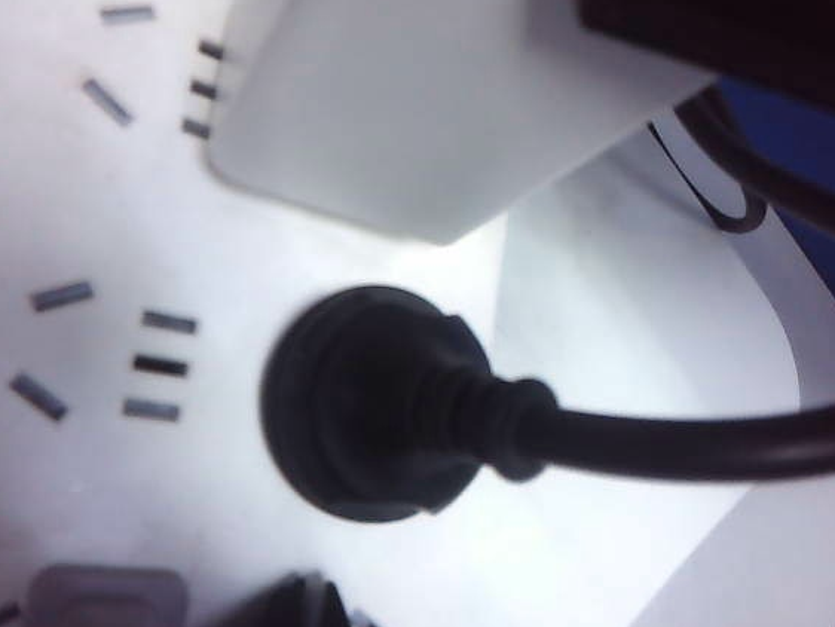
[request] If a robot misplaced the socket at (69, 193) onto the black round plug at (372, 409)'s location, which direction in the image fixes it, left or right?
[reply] left
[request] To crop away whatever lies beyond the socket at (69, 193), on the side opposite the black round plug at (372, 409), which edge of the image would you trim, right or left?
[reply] left
